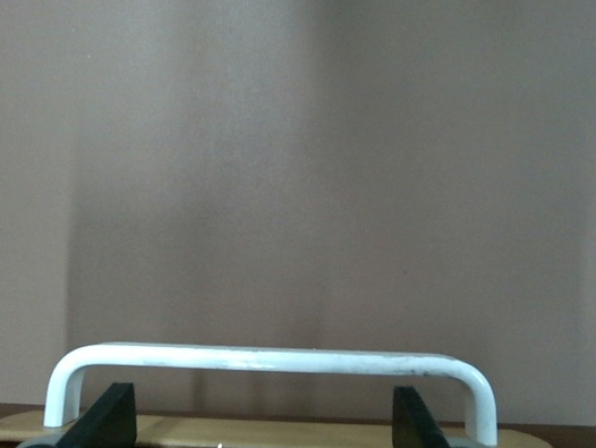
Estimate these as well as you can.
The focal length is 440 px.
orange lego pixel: No orange lego in view
lens-to-point [37, 277] distance (inches): 11.7
closest between point [409, 372] and point [428, 176]: point [409, 372]
handle (x, y): [265, 360]
